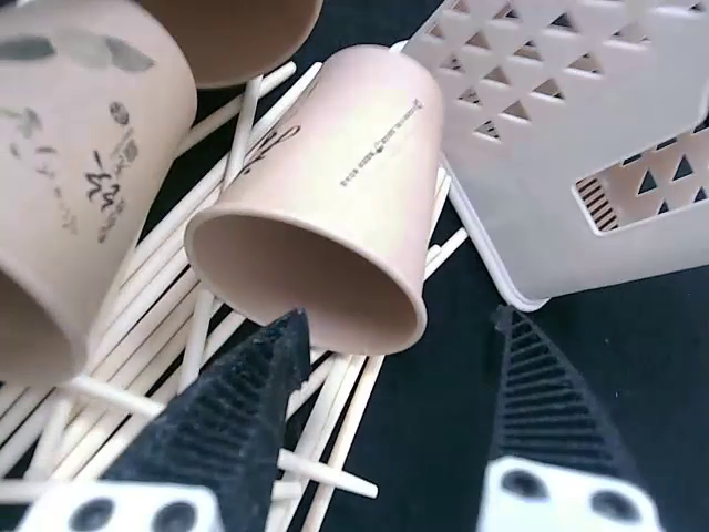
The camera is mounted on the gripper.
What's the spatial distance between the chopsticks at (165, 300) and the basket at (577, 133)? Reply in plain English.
The vector from the chopsticks at (165, 300) to the basket at (577, 133) has a length of 6.1 inches.
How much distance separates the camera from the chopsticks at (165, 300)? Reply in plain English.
Judging by eye, the chopsticks at (165, 300) are 6.6 inches from the camera.
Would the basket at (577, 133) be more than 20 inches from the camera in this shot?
nope
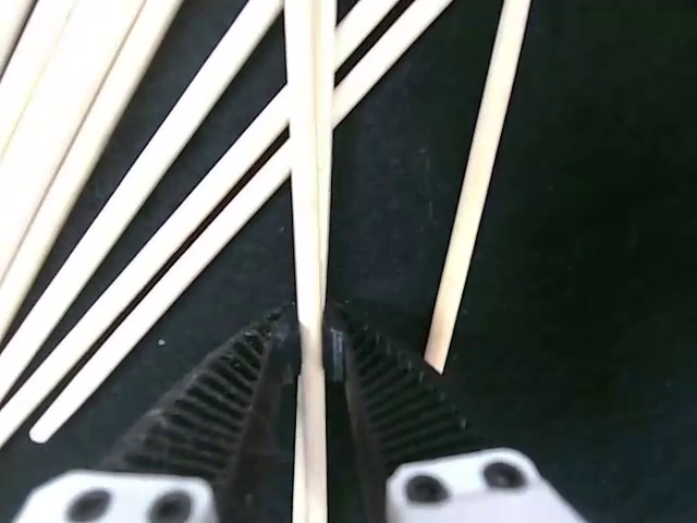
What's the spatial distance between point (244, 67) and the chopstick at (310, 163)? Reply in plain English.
The vector from point (244, 67) to the chopstick at (310, 163) has a length of 1.0 inches.
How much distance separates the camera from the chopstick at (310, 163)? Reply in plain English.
Judging by eye, the chopstick at (310, 163) is 4.5 inches from the camera.
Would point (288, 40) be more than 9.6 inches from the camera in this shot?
nope
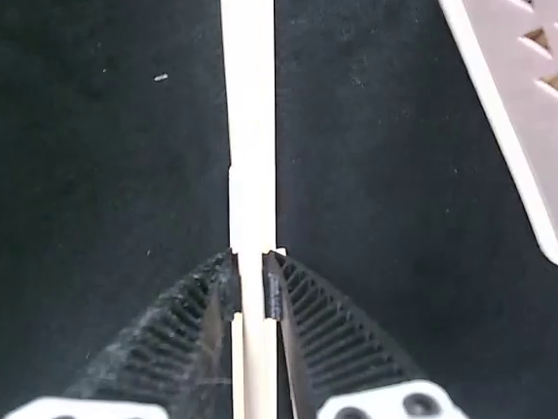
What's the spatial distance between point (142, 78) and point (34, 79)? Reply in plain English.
The vector from point (142, 78) to point (34, 79) has a length of 1.4 inches.
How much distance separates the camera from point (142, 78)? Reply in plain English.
Judging by eye, point (142, 78) is 6.1 inches from the camera.
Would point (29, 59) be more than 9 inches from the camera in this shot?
nope
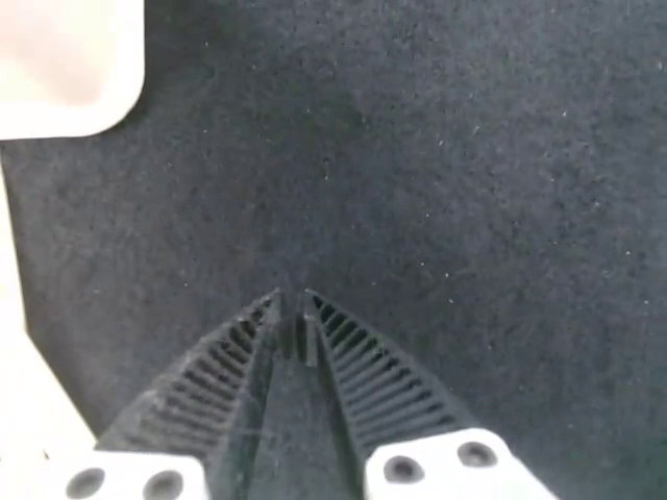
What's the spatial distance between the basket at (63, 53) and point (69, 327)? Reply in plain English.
The vector from the basket at (63, 53) to point (69, 327) has a length of 3.2 inches.
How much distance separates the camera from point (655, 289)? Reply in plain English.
Judging by eye, point (655, 289) is 5.1 inches from the camera.
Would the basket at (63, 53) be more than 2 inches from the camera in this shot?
yep
